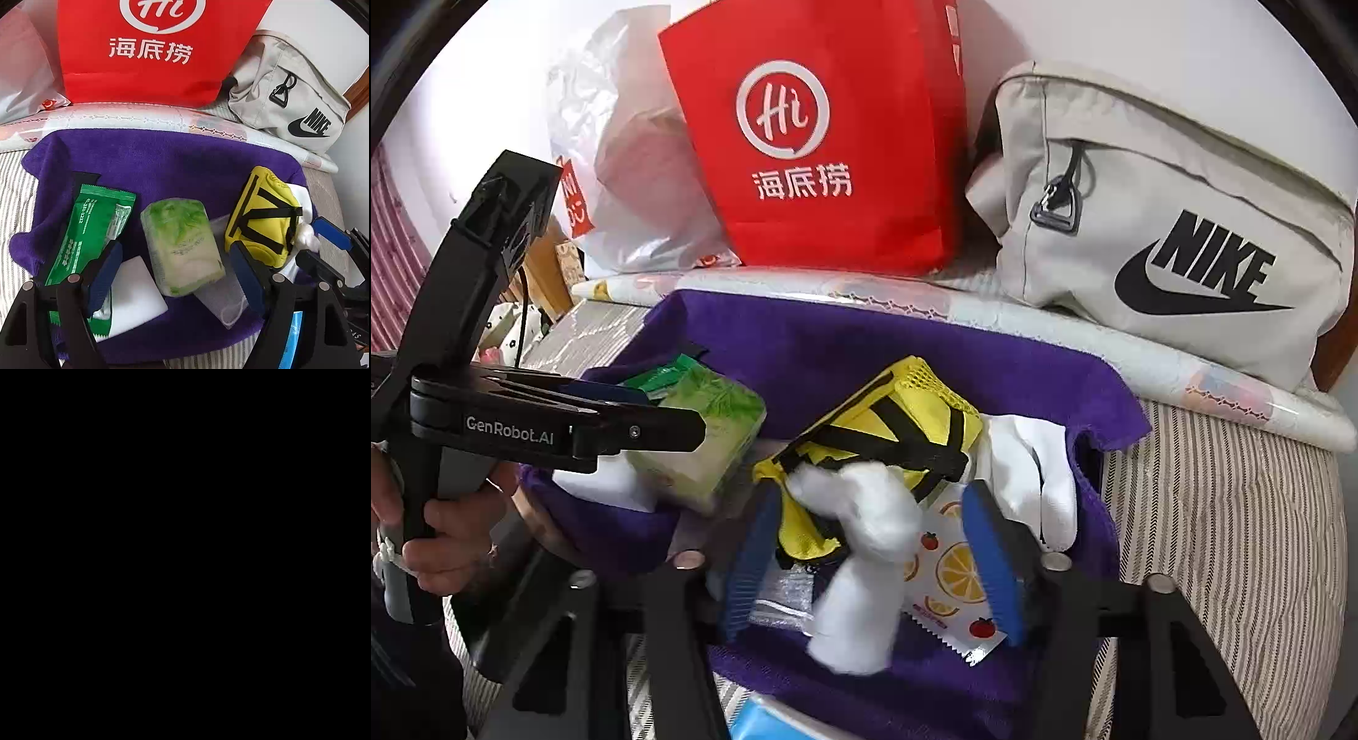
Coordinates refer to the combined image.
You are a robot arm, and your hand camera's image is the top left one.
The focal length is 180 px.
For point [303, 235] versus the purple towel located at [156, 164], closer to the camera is point [303, 235].
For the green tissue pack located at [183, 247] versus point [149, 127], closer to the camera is the green tissue pack located at [183, 247].
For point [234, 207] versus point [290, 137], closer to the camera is point [234, 207].
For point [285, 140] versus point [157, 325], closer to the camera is point [157, 325].
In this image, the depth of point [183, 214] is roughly 13.9 cm.
